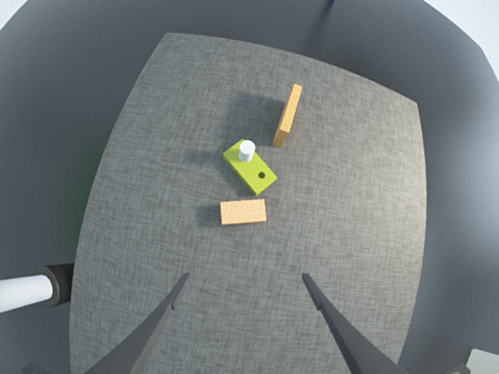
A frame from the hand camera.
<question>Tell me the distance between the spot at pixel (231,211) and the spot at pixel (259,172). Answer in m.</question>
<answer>0.085</answer>
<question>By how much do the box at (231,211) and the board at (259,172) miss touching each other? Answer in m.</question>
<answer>0.010</answer>
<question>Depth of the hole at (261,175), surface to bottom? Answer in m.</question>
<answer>0.013</answer>
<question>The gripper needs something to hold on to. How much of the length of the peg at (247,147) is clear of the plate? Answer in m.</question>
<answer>0.039</answer>
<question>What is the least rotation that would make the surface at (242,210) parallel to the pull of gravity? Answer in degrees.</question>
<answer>90</answer>
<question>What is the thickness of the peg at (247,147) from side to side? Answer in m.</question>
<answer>0.024</answer>
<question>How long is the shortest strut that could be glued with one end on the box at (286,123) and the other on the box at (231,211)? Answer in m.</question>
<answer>0.111</answer>
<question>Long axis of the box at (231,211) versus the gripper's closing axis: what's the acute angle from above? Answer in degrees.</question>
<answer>5</answer>
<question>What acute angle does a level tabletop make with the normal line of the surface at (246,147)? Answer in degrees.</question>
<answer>90</answer>
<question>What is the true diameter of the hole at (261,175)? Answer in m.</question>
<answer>0.013</answer>
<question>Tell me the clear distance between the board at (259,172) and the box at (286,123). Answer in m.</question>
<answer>0.043</answer>
